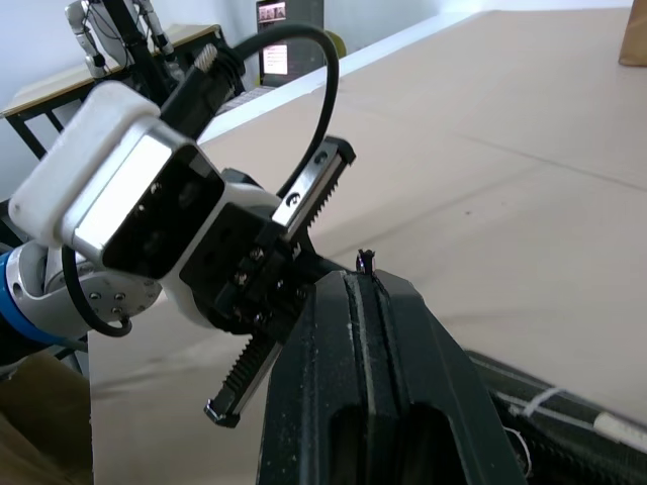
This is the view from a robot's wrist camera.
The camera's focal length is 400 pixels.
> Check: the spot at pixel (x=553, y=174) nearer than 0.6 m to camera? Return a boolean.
true
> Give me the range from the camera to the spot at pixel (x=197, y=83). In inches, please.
4.7
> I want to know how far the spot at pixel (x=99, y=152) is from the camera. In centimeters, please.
10.3
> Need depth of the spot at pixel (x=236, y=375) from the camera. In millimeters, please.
157
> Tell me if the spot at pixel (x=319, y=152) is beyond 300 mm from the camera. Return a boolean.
false
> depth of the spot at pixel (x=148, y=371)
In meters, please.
0.279
